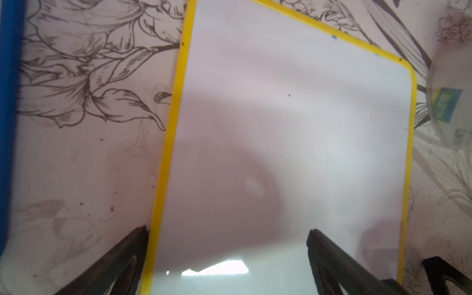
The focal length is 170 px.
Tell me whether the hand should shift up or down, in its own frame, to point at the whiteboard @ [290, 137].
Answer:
Up
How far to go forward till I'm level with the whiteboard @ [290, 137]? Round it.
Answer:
0.05 m
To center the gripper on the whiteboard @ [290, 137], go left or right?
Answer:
Right
